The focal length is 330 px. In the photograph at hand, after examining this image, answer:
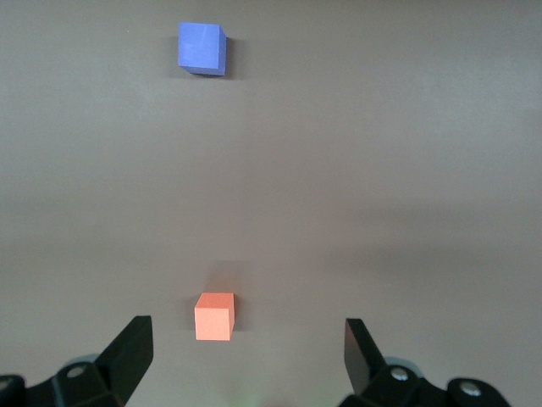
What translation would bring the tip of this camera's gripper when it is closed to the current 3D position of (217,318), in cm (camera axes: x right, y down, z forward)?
(-8.7, 14.0, 41.1)

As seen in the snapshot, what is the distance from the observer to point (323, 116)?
1.810 ft

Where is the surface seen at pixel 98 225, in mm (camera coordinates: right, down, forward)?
(-321, 39, 599)

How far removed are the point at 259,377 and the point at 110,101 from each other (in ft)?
1.95

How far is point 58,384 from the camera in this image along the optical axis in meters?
0.10

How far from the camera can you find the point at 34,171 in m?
0.58

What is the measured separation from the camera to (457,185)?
0.57 metres

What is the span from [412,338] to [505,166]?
0.36 metres

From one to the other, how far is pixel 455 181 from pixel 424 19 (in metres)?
0.27

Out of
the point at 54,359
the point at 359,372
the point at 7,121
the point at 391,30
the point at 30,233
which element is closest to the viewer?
the point at 359,372

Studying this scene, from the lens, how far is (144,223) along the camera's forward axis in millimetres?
597

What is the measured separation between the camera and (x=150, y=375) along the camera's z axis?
667 millimetres

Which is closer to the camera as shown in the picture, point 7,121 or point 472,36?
point 472,36

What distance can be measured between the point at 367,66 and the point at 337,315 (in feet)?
1.48

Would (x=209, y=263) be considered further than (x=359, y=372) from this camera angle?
Yes

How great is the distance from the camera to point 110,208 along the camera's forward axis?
59.2 cm

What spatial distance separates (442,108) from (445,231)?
0.710 ft

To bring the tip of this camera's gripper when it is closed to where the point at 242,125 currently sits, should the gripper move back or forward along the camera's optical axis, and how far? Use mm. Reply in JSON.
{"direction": "forward", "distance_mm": 393}

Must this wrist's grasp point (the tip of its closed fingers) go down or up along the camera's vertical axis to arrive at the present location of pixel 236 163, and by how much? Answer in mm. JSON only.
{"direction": "up", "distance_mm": 132}

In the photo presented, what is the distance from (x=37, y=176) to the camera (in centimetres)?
58.1

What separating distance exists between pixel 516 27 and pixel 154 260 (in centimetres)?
72.7

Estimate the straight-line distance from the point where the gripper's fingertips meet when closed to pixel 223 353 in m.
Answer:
0.55

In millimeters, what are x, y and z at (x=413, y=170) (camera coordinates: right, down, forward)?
(245, -61, 568)

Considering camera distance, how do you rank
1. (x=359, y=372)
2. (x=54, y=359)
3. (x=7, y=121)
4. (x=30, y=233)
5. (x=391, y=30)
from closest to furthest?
(x=359, y=372) < (x=391, y=30) < (x=7, y=121) < (x=30, y=233) < (x=54, y=359)

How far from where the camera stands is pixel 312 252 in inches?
23.78

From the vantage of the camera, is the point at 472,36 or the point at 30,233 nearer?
the point at 472,36

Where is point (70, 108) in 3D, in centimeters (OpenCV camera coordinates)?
(-34.6, -16.5, 55.4)
